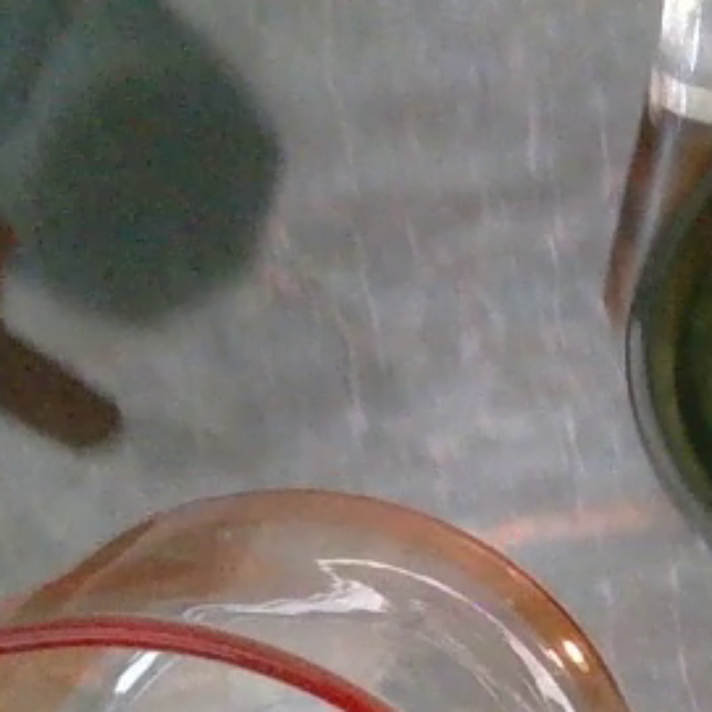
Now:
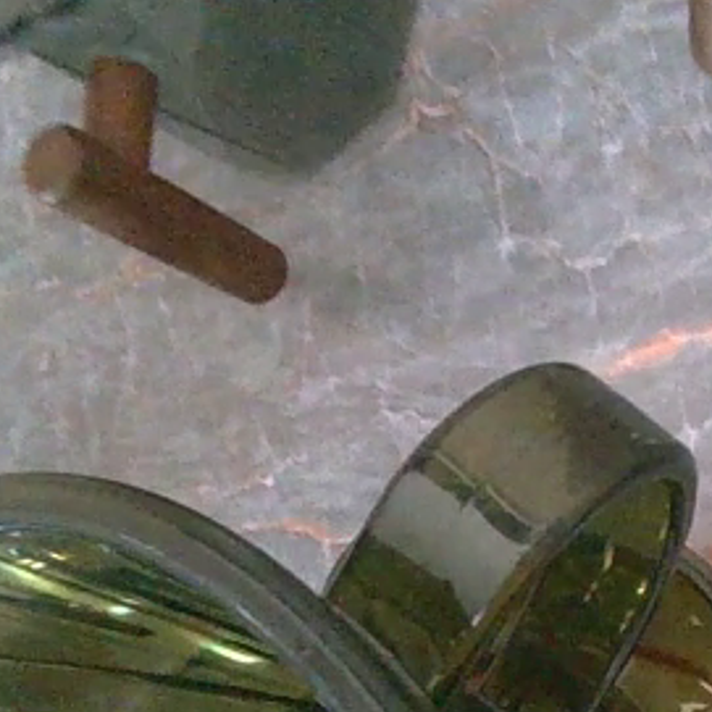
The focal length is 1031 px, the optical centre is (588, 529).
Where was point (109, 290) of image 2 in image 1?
out of view
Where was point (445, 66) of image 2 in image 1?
[304, 243]
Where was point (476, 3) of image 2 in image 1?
[341, 194]
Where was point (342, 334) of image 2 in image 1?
[170, 487]
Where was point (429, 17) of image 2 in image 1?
[291, 194]
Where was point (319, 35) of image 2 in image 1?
[174, 195]
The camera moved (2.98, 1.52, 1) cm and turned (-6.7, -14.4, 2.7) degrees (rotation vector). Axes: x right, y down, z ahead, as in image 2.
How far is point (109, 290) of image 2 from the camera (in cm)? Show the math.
Match in image 1: out of view, so can't triangulate
Estimated depth ~ 36.0 cm
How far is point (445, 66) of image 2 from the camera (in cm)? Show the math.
Match in image 1: (304, 243)
Lens distortion: small
With the camera's turn undone = (304, 243) rotated by (6.7, 14.4, -2.7) degrees = (549, 129)
Shift in x = 549 - 445 = 104 px
Pixels from centre = 549 - 588 = -39 px
Depth = (focal length * move right - pixels from centre * move ahead) / shift = (1031 * 2.98 - (-39) * 1) / 104 = (3072.38 - (-39)) / 104 = 3111.38 / 104 = 29.9 cm
